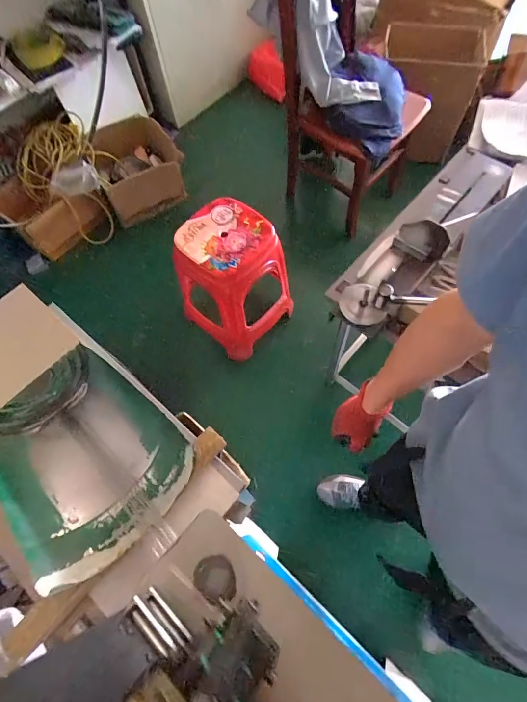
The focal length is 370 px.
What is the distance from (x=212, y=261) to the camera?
109.3cm

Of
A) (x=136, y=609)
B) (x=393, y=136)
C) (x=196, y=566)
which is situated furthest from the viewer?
(x=393, y=136)

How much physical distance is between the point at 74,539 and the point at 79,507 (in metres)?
0.06

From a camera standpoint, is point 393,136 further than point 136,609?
Yes

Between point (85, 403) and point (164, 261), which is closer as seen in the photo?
point (85, 403)

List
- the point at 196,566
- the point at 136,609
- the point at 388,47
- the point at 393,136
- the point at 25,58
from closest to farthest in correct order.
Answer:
the point at 136,609 < the point at 196,566 < the point at 393,136 < the point at 25,58 < the point at 388,47

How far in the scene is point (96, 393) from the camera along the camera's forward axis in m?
0.85

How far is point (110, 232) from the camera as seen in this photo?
5.532 feet

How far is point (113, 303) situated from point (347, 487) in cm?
140.8

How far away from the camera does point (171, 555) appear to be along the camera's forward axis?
0.62 meters

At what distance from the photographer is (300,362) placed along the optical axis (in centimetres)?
139.5

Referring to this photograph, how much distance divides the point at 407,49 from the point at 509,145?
1167 millimetres

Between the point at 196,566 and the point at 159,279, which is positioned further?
the point at 159,279

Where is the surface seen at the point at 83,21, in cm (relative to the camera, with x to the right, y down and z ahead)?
(-75.5, -138.0, 155.9)

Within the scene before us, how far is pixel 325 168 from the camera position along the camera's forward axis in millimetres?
1536

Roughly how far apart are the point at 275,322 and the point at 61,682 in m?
1.10

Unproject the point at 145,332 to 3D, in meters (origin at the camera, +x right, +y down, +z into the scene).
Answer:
(-0.623, -0.097, 1.966)

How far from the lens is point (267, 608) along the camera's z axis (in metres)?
0.60

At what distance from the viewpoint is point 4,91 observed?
145.6 cm

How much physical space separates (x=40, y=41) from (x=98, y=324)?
3.905 ft

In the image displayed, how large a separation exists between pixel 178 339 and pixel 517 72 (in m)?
1.85

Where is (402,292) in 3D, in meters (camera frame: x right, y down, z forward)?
(0.293, -0.123, 0.788)

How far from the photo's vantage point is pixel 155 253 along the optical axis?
1796 mm
